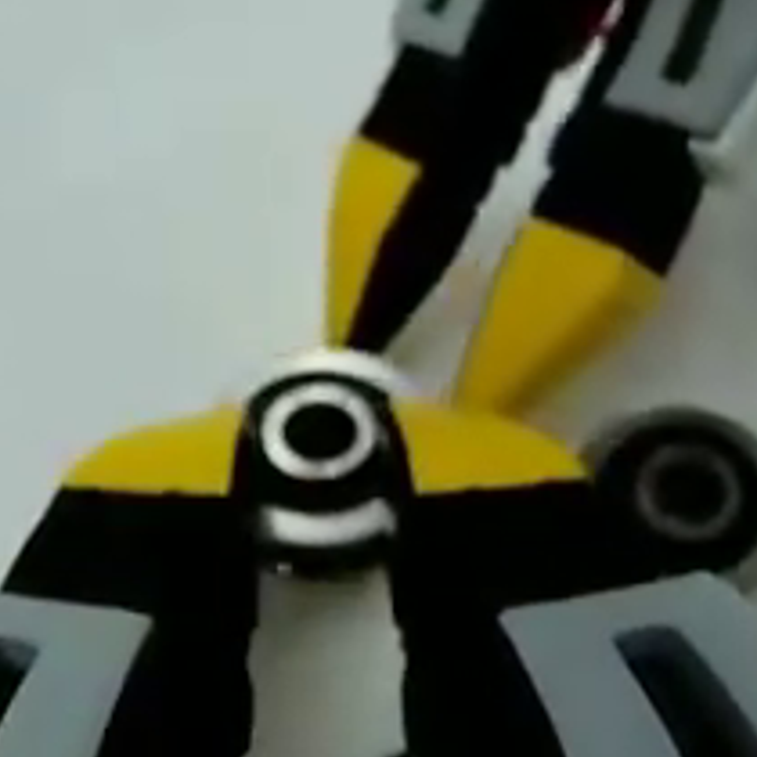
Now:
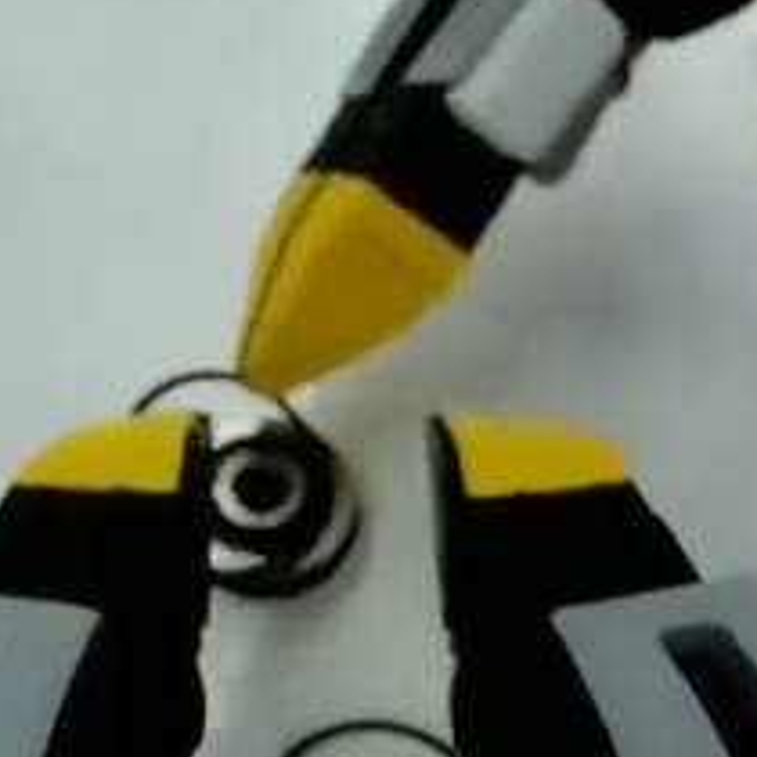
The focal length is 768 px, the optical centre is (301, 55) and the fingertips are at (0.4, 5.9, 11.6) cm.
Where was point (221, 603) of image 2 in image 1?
[274, 605]
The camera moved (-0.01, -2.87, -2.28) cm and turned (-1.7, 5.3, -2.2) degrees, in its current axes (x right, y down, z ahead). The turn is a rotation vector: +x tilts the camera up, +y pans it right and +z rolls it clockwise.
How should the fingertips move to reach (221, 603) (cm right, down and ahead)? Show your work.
In image 1: (274, 605)
Lens distortion: too large to triangulate
Depth: about 13.7 cm
Right of the camera: about -1.8 cm
Down from the camera: about 12.1 cm
Offset = (right, down, depth) - fingertips = (-1.8, 12.1, 13.7) - (0.4, 5.9, 11.6) = (-2.2, 6.2, 2.1) cm
Would the fingertips close on that exact spot? no
